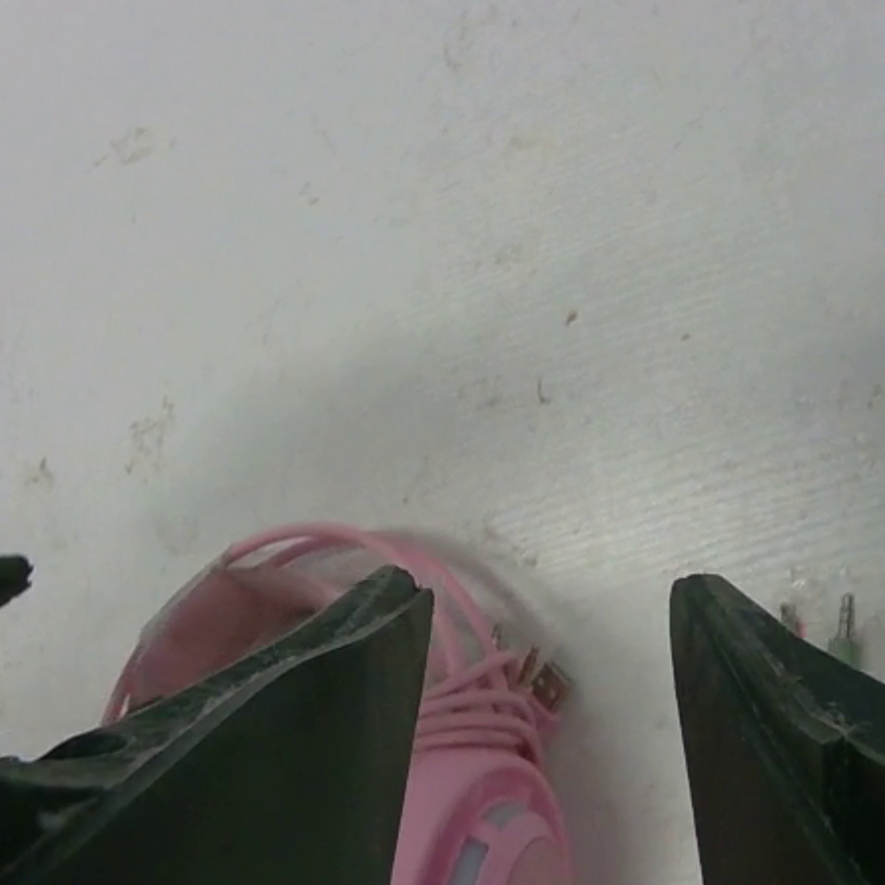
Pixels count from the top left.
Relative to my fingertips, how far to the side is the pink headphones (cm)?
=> left by 1.7 cm
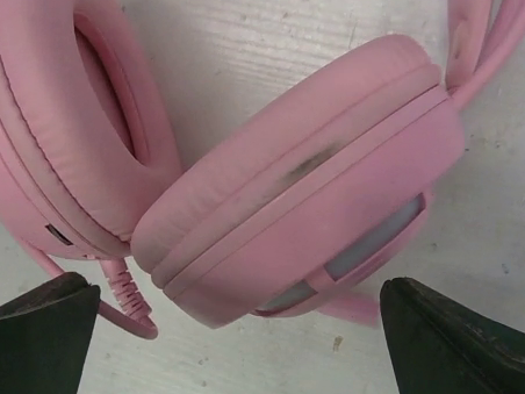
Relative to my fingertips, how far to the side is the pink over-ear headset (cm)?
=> right by 0.5 cm
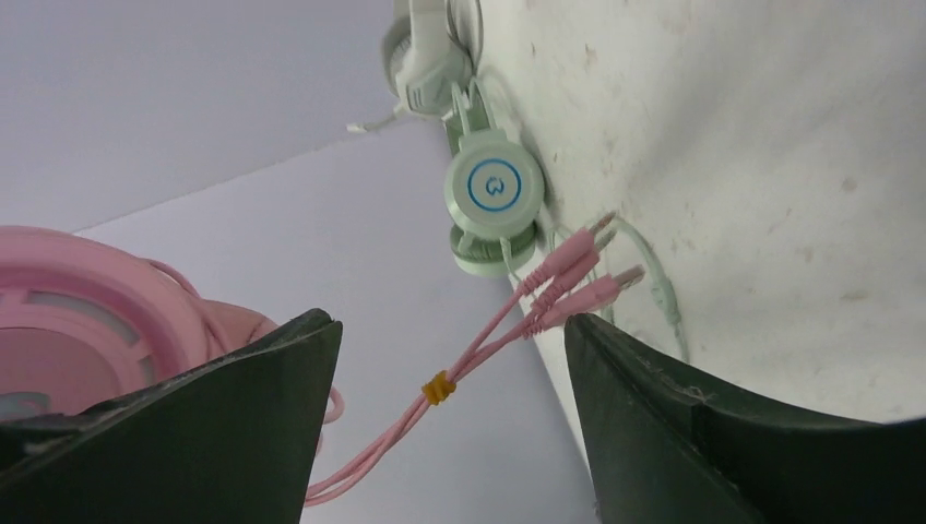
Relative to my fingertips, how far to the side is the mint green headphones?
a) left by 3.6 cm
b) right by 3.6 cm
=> b
